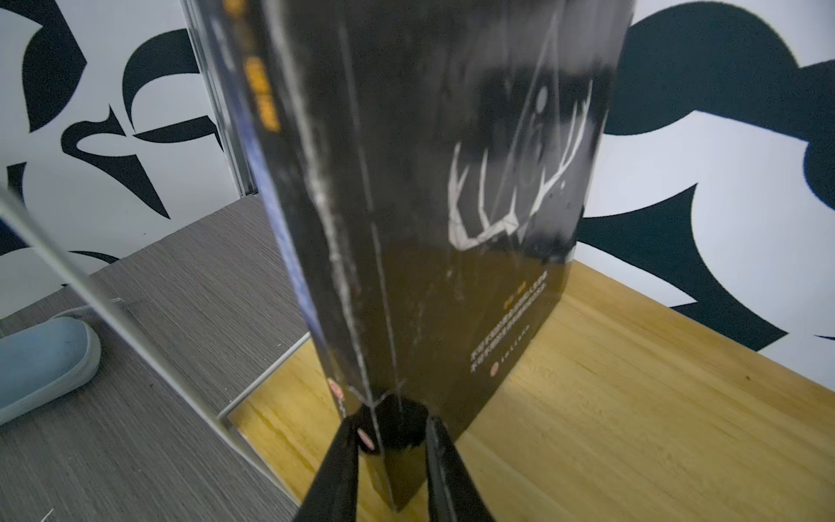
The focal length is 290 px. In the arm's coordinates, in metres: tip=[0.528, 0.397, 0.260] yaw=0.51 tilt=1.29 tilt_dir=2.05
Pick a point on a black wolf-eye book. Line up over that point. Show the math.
Black wolf-eye book: pixel (419, 118)
Spot straight below the gripper: (394, 430)
Gap right in the image ~ -0.002 m
Gap up in the image ~ 0.024 m
Image right, in the arm's axes = (cos(yaw), sin(yaw)) = (cos(0.51), sin(0.51)) = (0.873, 0.488)
Image up, in the arm's axes = (-sin(yaw), cos(yaw)) = (-0.488, 0.873)
Move = gap right * image right + gap up * image up = -0.002 * (0.873, 0.488) + 0.024 * (-0.488, 0.873) = (-0.013, 0.020) m
New position = tip + move = (0.528, 0.397) + (-0.013, 0.020) = (0.515, 0.417) m
Distance to move = sqrt((-0.013)**2 + 0.020**2) = 0.024 m
Lined up to begin with (within 0.02 m)? 0.024 >= 0.02, so no
